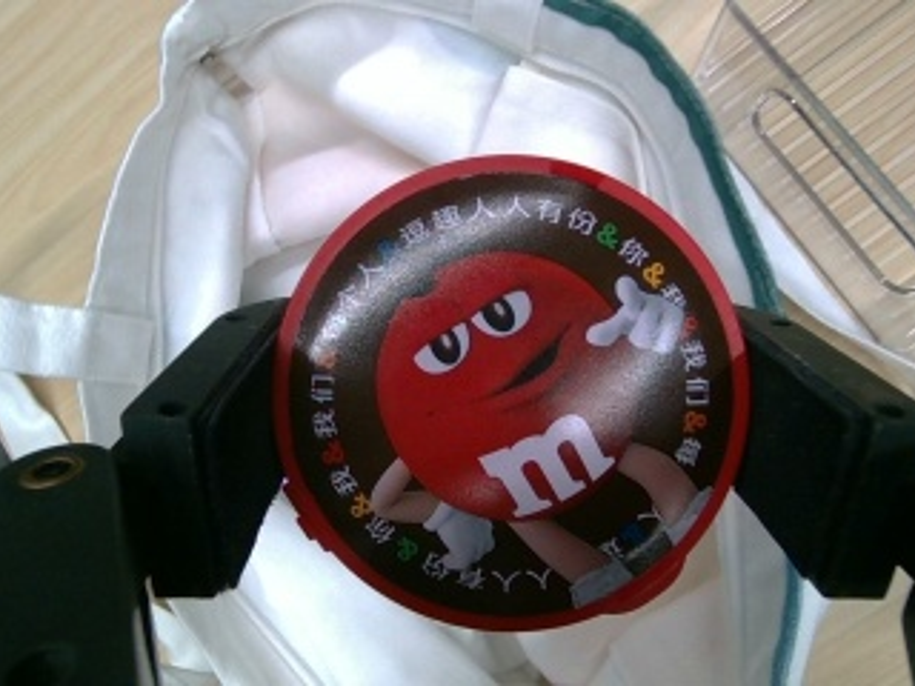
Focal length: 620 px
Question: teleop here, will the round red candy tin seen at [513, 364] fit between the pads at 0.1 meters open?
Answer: yep

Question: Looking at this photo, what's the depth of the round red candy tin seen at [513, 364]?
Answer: 0.072 meters

